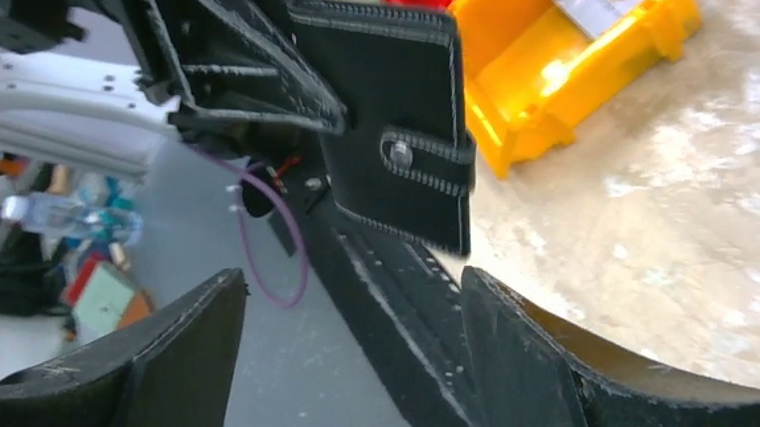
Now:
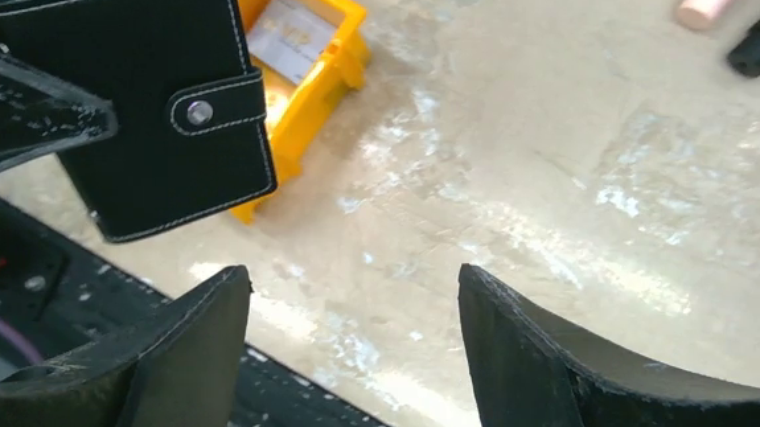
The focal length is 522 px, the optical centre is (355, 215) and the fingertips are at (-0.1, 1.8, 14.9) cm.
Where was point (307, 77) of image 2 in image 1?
[606, 34]
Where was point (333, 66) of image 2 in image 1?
[643, 26]
